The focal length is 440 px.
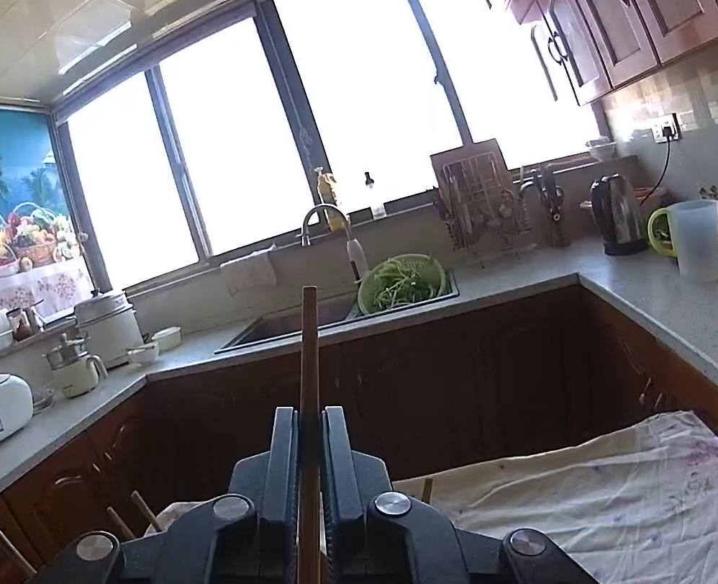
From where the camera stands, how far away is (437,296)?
1408 millimetres

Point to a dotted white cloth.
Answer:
[655,531]

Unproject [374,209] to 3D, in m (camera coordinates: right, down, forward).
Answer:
(0.067, -0.341, 1.817)

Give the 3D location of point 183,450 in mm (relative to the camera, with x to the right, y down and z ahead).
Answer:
(-639, 590, 1477)

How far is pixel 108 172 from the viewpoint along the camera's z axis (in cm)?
210.3

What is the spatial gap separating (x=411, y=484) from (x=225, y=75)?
2052 mm

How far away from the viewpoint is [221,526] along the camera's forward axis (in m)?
0.071

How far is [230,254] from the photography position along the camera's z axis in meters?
2.072

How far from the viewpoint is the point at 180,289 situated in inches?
77.71

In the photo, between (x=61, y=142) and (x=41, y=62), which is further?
(x=61, y=142)

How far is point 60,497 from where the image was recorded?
36.04 inches

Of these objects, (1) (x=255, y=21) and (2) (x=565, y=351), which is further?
(1) (x=255, y=21)

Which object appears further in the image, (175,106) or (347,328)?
(175,106)

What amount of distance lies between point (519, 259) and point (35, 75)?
243.0cm

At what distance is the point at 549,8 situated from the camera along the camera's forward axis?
1206mm

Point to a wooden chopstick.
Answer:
(309,459)

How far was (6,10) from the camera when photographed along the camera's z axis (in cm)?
101.8

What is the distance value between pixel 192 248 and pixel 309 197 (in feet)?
2.177

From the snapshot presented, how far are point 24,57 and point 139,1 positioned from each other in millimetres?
614
